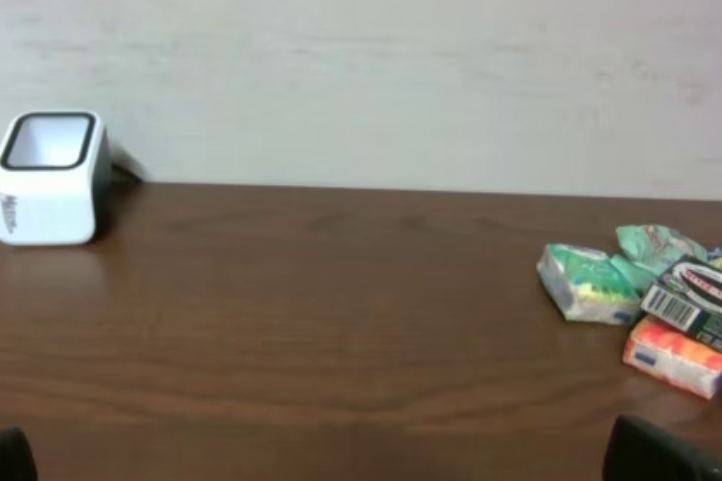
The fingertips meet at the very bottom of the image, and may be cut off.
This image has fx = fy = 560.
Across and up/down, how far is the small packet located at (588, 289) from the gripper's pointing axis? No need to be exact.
right by 20 cm / down by 11 cm
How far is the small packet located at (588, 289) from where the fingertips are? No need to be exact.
37 cm
